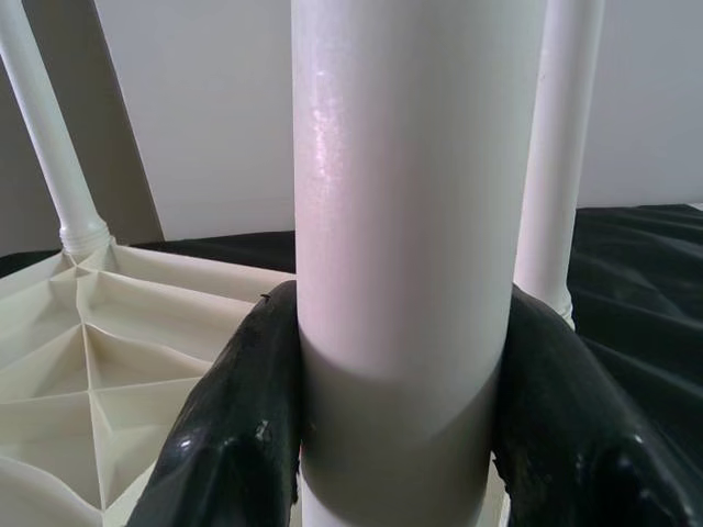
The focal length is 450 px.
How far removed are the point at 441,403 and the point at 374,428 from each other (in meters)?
0.01

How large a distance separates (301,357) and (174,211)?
0.56 meters

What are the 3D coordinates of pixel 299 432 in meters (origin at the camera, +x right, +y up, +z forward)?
(-0.008, -0.028, 0.072)

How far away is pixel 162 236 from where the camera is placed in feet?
2.07

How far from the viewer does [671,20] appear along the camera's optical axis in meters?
0.42

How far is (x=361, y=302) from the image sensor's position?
64mm

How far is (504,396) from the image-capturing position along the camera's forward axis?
6.9 cm

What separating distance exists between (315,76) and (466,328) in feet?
0.14

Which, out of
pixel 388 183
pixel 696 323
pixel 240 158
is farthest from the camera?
pixel 240 158

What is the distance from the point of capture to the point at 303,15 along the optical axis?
0.06 m

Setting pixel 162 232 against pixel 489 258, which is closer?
pixel 489 258

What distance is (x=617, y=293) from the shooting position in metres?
0.42

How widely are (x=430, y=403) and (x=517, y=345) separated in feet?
0.06

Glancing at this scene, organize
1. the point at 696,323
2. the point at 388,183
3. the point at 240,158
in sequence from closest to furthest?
the point at 388,183, the point at 696,323, the point at 240,158

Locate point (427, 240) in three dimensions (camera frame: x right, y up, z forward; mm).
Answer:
(11, 3, 61)

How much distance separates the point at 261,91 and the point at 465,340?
504 mm

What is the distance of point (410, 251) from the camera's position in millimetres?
61

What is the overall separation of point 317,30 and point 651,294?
468mm

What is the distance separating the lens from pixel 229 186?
55.5 cm

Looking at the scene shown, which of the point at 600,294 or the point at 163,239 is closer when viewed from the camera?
the point at 600,294

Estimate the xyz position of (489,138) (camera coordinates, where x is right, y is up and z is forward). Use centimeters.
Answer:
(1.9, 1.7, 6.0)

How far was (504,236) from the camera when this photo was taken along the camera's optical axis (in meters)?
0.07

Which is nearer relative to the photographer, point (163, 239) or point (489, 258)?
point (489, 258)
